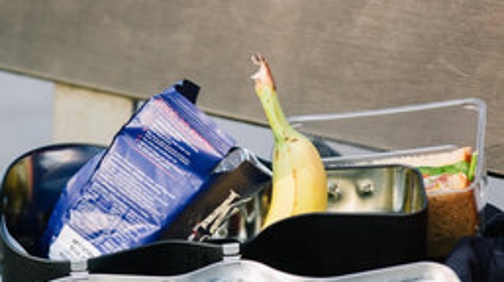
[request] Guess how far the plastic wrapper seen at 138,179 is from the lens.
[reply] Approximately 5.5ft.
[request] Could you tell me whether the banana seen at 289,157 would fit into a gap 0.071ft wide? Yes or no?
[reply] No.
